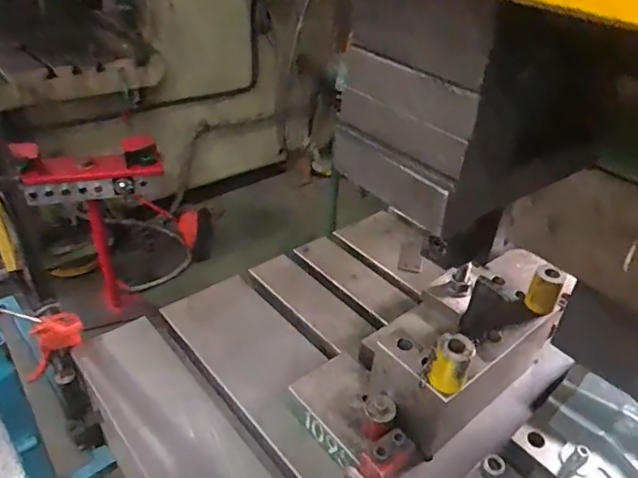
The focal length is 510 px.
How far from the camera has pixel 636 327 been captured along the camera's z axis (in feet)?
1.295

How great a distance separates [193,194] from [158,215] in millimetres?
214

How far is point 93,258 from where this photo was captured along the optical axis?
2.089 meters

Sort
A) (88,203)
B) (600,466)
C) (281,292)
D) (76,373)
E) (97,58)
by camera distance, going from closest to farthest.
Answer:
(600,466), (76,373), (281,292), (97,58), (88,203)

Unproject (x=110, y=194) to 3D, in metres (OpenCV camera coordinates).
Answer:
(-0.659, -0.144, 1.653)

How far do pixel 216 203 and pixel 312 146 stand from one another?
0.617 m

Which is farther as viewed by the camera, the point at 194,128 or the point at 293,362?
the point at 194,128

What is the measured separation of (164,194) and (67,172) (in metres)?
0.712

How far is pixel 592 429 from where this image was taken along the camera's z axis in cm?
56.2

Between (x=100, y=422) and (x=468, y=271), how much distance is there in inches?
22.92

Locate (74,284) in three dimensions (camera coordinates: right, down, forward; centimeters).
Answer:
(-97.4, 18.3, 209.8)

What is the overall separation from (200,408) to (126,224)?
1.641m

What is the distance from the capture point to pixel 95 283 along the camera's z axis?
2.052m

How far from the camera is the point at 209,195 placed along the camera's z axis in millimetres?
2482

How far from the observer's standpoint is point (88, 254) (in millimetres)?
2070

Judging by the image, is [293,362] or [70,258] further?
[70,258]

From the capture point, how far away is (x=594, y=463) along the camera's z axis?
21.01 inches

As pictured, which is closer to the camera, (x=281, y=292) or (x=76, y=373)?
(x=76, y=373)

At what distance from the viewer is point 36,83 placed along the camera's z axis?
164.1cm

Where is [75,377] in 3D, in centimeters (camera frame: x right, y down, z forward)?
(-33.4, 19.0, 72.3)

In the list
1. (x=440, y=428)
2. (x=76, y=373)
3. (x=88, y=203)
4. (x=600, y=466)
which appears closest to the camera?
(x=600, y=466)

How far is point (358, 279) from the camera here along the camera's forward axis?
0.903m

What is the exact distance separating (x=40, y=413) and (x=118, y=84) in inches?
49.61
